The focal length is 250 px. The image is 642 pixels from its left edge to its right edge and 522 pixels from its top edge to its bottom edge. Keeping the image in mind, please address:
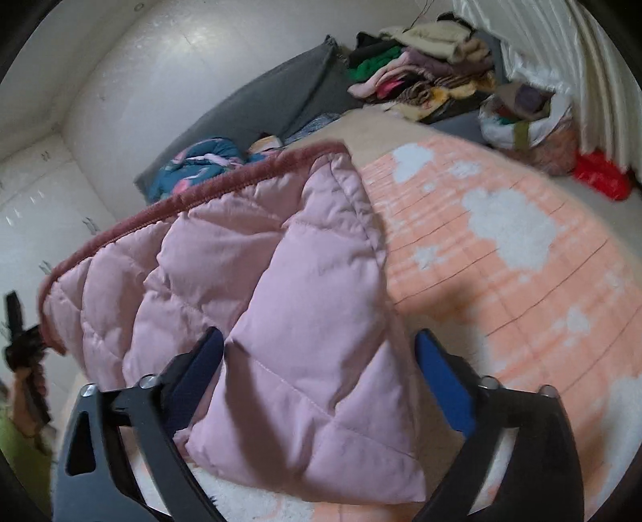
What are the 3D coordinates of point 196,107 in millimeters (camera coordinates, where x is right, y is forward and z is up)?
(-1060, 1598, 1345)

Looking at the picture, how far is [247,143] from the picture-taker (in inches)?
64.57

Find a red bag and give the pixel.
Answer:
[602,177]

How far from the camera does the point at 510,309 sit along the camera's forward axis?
0.490ft

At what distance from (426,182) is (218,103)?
1996mm

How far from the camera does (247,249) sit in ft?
0.450

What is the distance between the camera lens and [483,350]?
0.143 metres

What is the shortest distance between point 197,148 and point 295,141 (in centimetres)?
62.5

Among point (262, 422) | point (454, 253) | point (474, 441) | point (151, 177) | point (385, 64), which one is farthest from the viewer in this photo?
point (151, 177)

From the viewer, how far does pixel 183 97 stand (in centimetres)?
151.9

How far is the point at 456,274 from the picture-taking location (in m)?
0.206

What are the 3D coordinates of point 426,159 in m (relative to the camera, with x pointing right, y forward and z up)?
(0.200, 0.403, 0.198)

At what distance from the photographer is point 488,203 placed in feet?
0.781

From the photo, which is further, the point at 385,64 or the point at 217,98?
the point at 217,98

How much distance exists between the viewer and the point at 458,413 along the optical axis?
0.206 feet

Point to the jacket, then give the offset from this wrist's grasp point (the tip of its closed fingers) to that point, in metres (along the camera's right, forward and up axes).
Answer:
[281, 301], offset (-0.019, -0.016, 0.019)

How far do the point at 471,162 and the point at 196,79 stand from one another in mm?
2205

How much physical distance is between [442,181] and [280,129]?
1.589 meters

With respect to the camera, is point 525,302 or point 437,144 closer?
point 525,302
